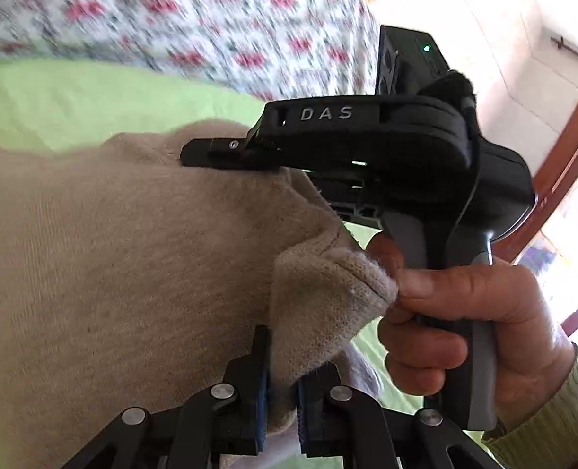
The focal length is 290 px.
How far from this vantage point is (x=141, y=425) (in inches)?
2.22

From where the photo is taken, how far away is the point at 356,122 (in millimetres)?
91

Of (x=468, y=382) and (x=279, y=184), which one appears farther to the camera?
(x=279, y=184)

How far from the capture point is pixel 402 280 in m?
0.097

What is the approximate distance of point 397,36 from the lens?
0.124 m

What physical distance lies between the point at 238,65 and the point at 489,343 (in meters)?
0.485

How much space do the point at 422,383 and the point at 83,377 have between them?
15.1 centimetres

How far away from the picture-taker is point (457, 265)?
103 mm

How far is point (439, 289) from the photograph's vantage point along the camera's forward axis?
0.092m

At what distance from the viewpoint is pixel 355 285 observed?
87 mm

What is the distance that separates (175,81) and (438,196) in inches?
16.13

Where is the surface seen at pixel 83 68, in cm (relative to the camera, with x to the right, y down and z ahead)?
(-27.4, -23.5, 27.5)

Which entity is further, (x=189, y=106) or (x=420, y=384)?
(x=189, y=106)

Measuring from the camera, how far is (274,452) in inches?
5.03

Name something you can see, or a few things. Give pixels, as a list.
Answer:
- quilt (175,10)
- sheet (28,99)
- sweater (109,265)

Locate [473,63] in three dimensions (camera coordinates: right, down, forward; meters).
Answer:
(0.893, -0.855, 1.032)

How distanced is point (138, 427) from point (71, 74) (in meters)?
0.421

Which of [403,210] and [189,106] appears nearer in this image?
[403,210]
